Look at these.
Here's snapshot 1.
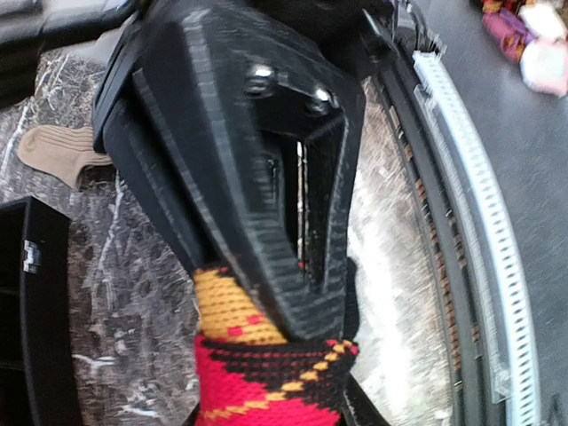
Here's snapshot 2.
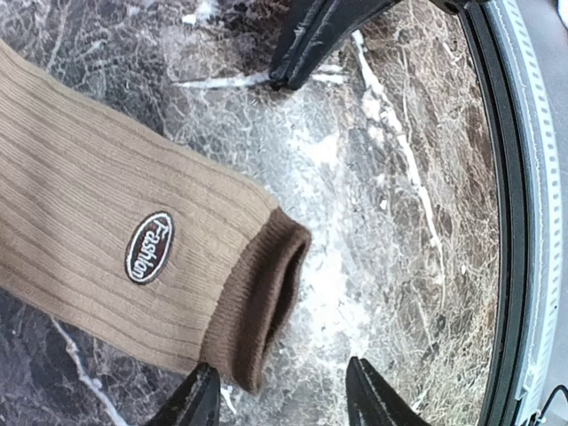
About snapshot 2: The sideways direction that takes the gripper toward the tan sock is left.
